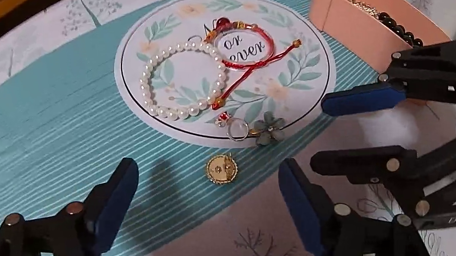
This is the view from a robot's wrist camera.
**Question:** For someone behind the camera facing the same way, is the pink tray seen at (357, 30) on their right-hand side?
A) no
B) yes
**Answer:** B)

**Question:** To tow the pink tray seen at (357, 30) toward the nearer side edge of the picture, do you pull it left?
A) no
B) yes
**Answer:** A)

